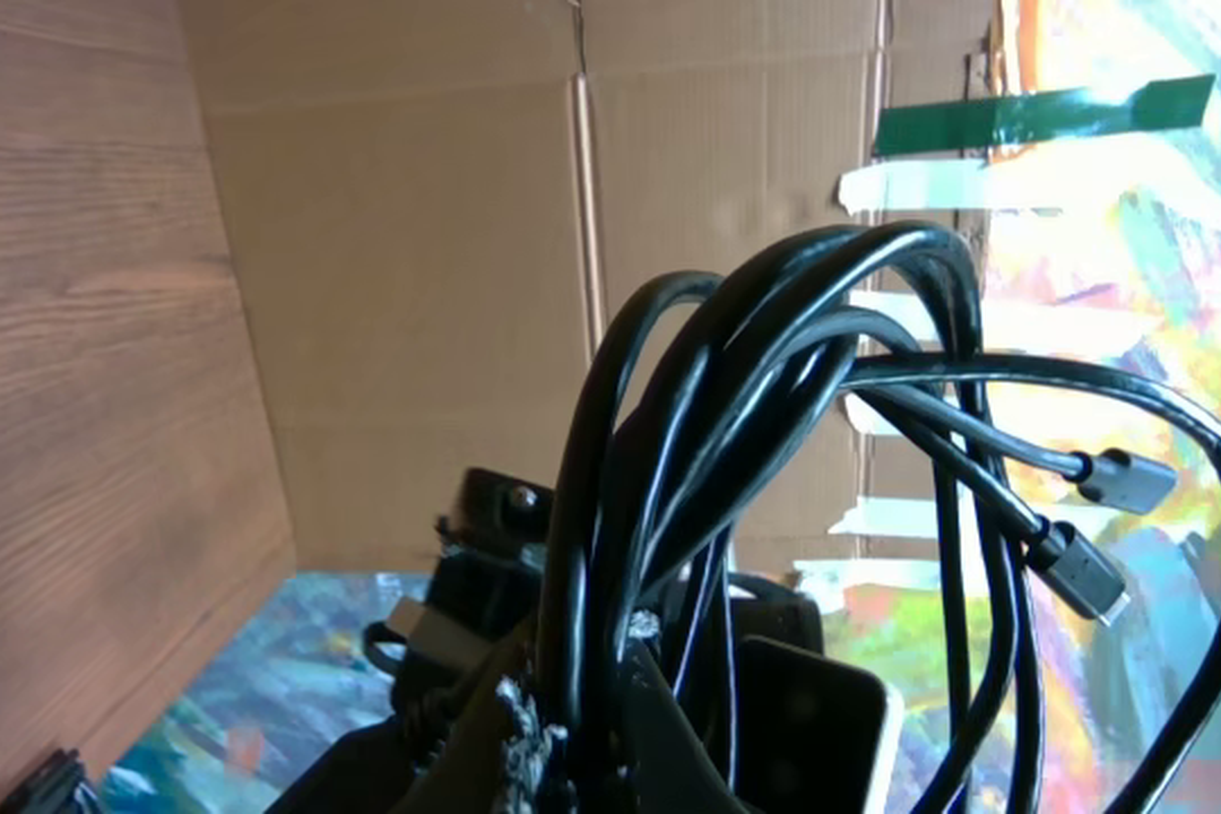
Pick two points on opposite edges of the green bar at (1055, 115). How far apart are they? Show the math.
Actual span: about 31.6 cm
Edge pixels: (878, 134), (1207, 100)
Span in pixels = sqrt((1207 - 878)^2 + (134 - 100)^2) = 331 px
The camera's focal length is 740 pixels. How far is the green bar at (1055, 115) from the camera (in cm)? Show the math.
Distance = focal length * actual span / span in pixels = 740 * 31.6 / 331 = 70.6 cm
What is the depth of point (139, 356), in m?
0.723
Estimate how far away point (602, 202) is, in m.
0.809
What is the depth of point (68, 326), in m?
0.642
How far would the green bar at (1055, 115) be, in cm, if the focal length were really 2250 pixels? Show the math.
Distance = focal length * actual span / span in pixels = 2250 * 31.6 / 331 = 214.8 cm
